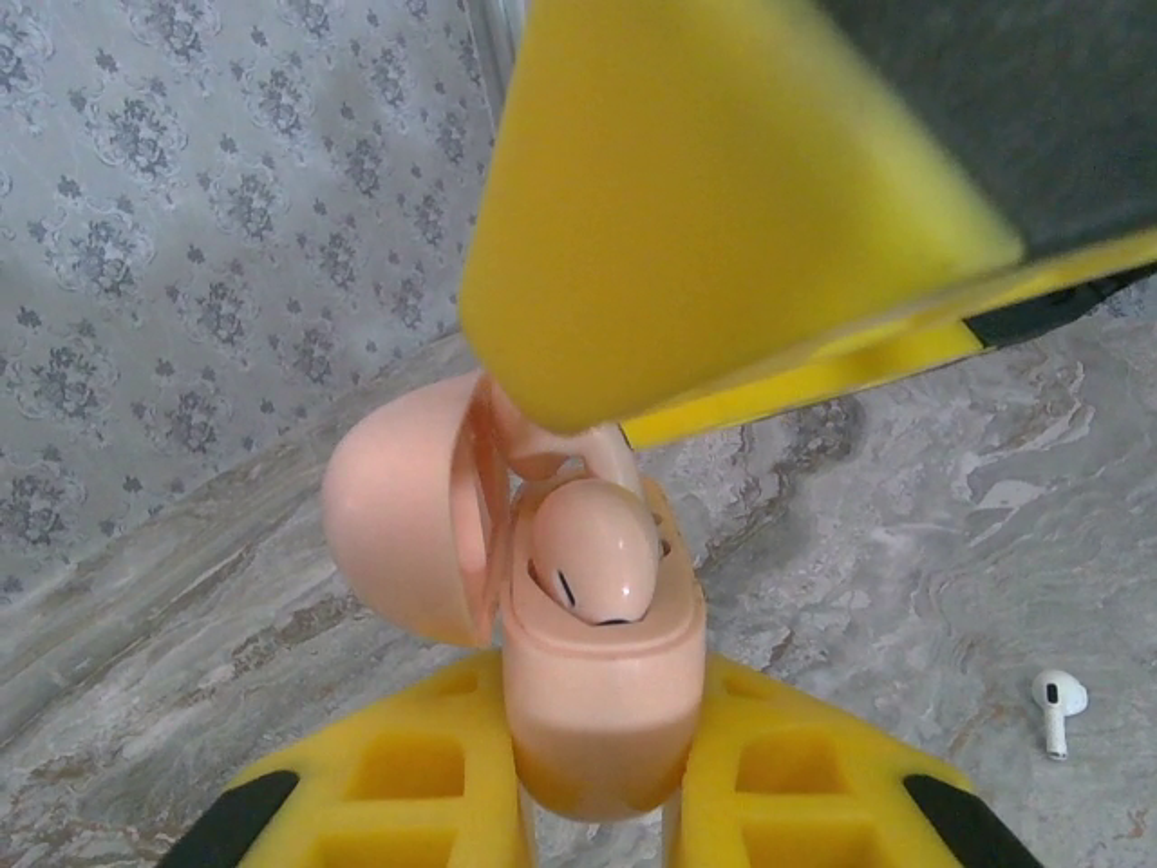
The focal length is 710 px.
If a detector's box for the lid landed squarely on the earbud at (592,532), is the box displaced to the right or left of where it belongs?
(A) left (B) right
B
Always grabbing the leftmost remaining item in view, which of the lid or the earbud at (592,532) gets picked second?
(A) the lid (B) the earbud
B
